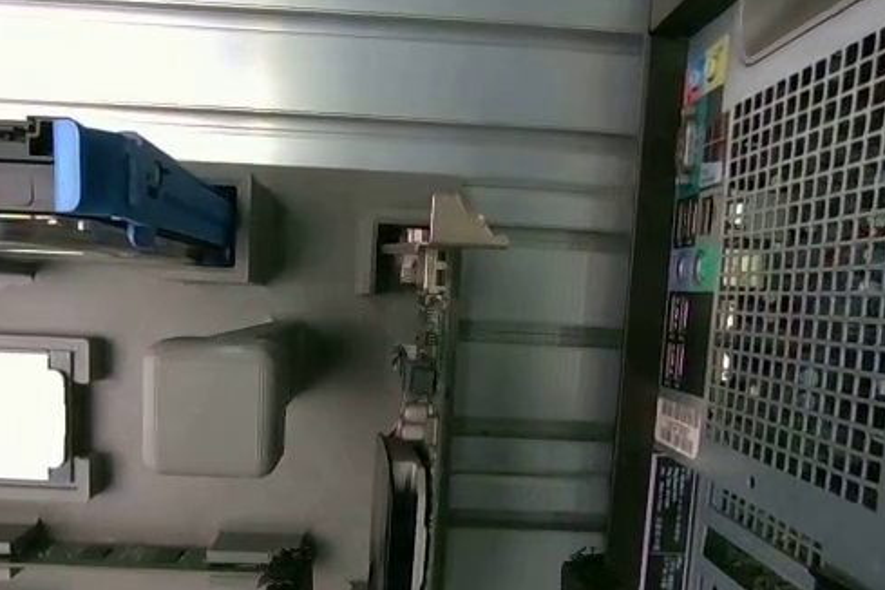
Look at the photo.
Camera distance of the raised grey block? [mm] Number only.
150
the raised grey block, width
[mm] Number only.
30
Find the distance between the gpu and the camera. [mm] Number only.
222
